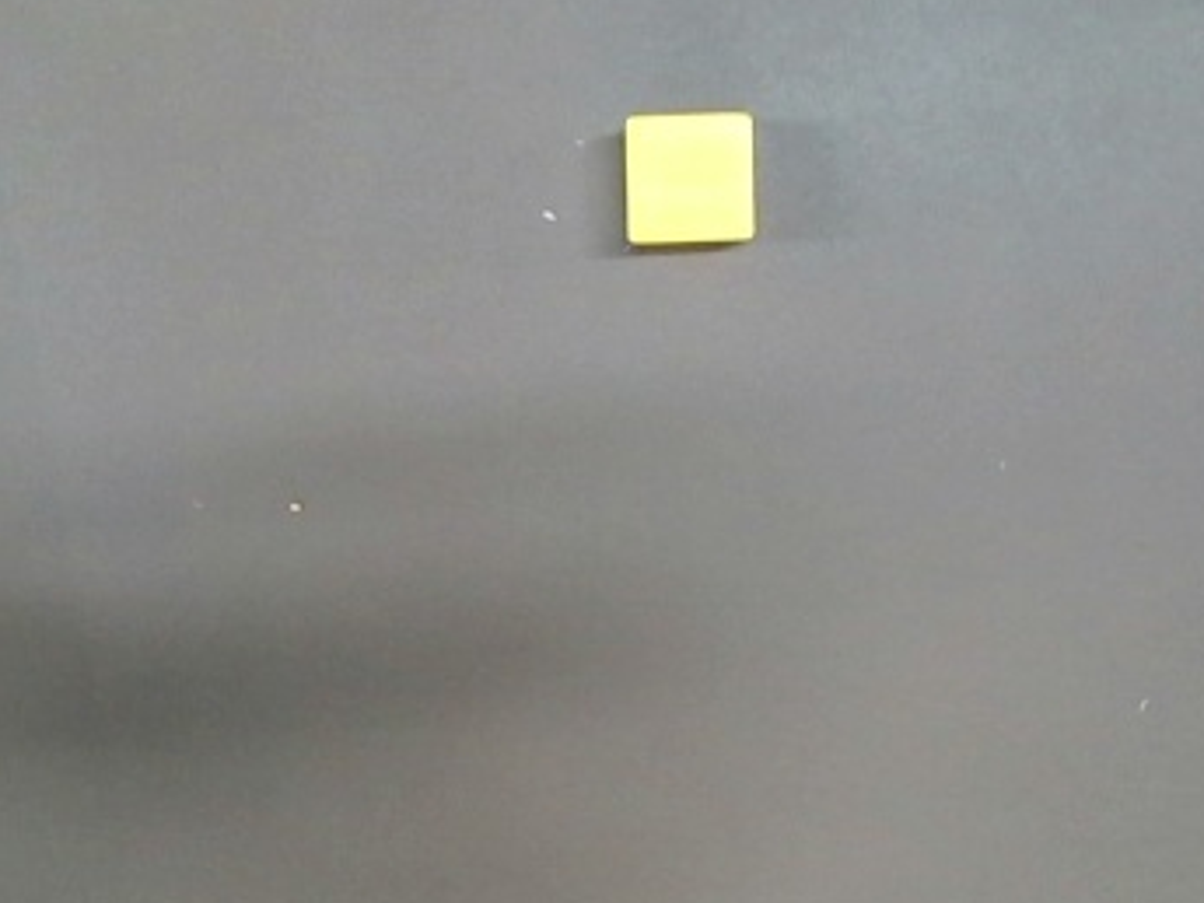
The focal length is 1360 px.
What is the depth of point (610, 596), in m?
0.614
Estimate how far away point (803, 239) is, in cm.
58.0
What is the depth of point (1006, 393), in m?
0.587
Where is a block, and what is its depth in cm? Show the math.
Location: (691, 183)
Opposite edges: (689, 113), (689, 250)
Size in pixels = 250 - 113 = 137 px
Physical size ≈ 5.3 cm
Depth = focal length * physical size / size in pixels = 1360 * 5.3 / 137 = 52.6 cm
